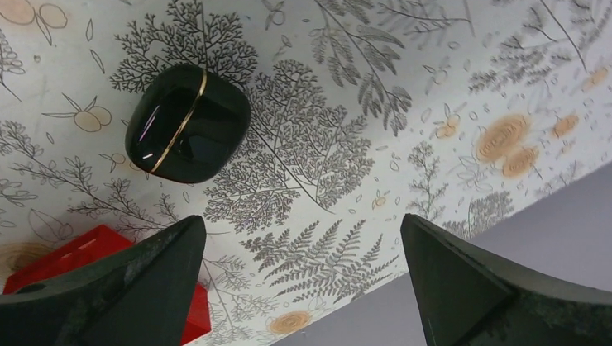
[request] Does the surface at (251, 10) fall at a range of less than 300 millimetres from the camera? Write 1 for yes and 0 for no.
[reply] 1
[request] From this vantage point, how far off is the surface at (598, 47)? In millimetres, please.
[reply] roughly 216 millimetres
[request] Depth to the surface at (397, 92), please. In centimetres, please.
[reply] roughly 19 centimetres
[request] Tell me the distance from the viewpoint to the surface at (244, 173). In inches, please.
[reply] roughly 8 inches
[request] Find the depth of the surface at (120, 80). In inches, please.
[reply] roughly 6 inches
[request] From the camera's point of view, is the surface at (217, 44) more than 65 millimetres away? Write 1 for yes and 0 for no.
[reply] 1
